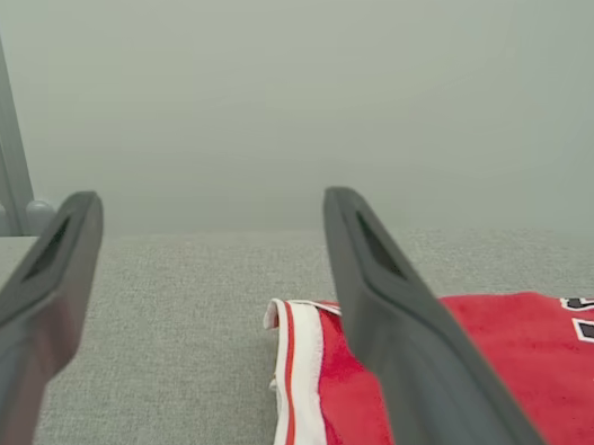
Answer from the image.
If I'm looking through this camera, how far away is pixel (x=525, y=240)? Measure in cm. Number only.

50.2

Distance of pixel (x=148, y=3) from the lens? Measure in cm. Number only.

60.8

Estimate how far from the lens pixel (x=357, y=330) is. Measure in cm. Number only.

9.1

